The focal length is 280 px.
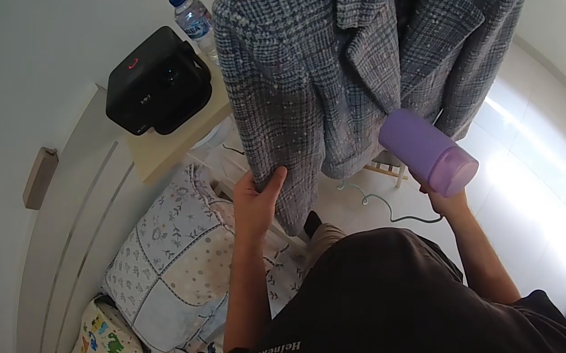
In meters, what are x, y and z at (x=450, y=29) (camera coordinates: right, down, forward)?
(0.203, -0.188, 0.261)

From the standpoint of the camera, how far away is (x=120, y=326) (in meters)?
0.814

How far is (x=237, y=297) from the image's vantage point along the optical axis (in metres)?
0.423

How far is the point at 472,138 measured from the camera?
125.1 cm

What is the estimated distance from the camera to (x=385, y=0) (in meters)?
0.206

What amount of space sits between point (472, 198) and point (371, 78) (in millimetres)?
1293

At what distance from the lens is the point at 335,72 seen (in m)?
0.296

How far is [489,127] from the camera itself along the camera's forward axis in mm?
1274

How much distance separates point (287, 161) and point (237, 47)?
223mm

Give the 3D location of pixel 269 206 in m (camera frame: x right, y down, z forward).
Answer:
(-0.021, 0.046, 0.427)

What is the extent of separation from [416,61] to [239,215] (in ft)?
1.169

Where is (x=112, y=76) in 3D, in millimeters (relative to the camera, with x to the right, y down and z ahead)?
(-379, -221, 494)

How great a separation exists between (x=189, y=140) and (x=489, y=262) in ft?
2.128

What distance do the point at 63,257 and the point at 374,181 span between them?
4.940ft

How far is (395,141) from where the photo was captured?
16.70 inches

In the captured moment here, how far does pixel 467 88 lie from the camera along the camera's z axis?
1.371 feet

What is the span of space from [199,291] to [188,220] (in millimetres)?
225

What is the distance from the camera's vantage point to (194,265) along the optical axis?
77.5 cm
